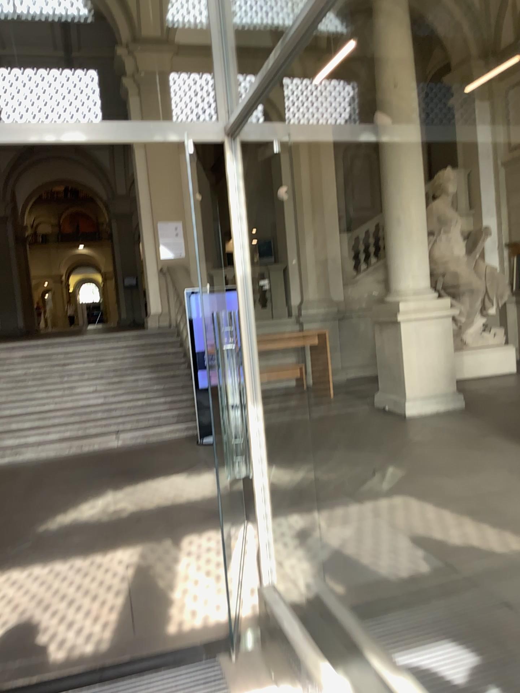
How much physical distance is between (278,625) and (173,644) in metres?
0.80

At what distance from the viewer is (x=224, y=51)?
2.56 m

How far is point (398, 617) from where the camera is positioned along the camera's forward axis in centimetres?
274

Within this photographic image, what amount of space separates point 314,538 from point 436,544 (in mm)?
769

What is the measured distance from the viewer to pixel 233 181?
2559 mm

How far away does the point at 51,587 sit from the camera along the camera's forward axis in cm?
333

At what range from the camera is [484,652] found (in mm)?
2416

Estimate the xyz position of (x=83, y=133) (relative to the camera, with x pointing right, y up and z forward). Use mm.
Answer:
(-742, 876, 2443)

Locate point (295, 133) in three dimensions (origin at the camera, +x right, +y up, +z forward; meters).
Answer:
(0.16, 0.89, 2.49)

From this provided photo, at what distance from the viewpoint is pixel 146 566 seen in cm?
354

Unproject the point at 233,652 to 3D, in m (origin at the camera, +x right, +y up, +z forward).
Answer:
(-0.12, -1.45, 2.65)

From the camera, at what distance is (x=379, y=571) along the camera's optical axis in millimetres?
3244

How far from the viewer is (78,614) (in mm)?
3010

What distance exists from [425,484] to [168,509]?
2.05m

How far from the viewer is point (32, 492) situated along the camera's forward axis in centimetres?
497

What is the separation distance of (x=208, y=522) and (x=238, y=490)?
2.58 feet
